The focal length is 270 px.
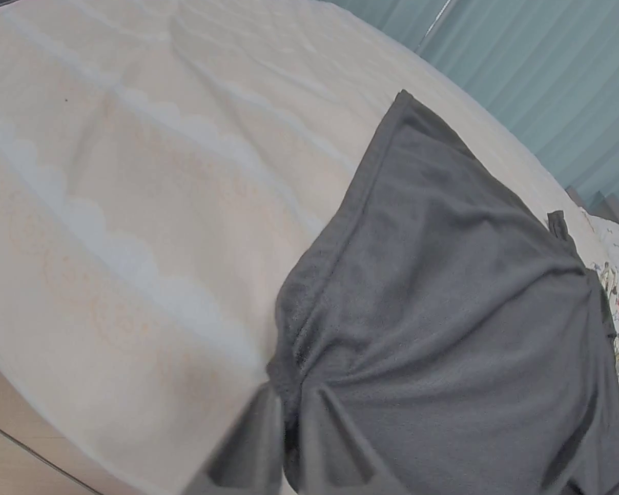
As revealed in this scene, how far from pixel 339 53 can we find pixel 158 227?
1.421ft

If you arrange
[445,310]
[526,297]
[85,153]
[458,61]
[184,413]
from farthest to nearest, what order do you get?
[458,61] → [526,297] → [445,310] → [85,153] → [184,413]

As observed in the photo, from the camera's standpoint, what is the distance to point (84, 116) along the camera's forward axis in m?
0.106

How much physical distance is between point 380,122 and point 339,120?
4.6 centimetres

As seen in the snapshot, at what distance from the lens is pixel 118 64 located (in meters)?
0.138

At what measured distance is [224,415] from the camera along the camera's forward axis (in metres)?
0.076

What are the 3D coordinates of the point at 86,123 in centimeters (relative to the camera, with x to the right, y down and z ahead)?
(-11.7, -6.6, 10.5)

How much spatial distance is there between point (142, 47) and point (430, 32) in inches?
61.66

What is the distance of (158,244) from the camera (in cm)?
9.4

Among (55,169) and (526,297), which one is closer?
(55,169)

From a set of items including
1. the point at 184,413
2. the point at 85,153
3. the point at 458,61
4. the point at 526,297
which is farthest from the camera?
the point at 458,61

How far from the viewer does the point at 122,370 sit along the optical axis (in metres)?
0.068

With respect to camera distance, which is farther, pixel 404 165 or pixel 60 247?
pixel 404 165

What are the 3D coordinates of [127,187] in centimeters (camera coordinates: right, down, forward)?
(-8.0, -2.7, 10.0)

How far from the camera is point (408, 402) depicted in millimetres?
102

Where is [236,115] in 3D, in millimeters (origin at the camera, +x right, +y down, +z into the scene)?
(-47, -87, 160)

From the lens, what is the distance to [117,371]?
67 millimetres

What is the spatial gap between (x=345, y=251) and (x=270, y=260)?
38 millimetres

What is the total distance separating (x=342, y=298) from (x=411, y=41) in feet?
5.401

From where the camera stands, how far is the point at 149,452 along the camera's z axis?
0.194 feet

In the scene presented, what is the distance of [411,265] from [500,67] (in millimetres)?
1668

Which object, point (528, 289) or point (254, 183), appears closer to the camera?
point (254, 183)

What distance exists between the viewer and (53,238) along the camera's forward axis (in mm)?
75
